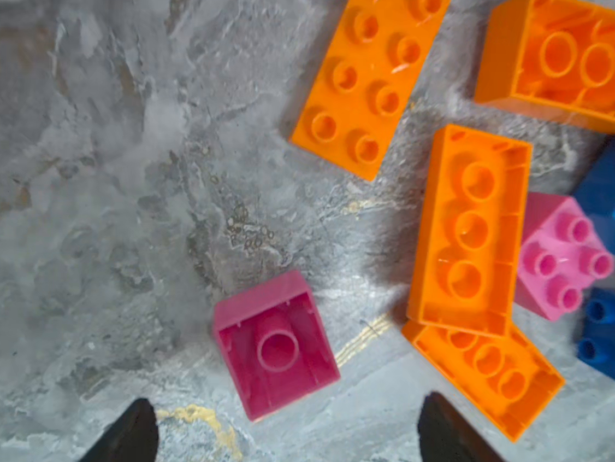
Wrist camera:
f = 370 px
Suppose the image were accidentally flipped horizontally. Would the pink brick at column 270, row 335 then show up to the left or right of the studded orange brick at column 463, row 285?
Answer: Right
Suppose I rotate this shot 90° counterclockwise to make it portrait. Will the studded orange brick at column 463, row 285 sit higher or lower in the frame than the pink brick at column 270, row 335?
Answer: Higher
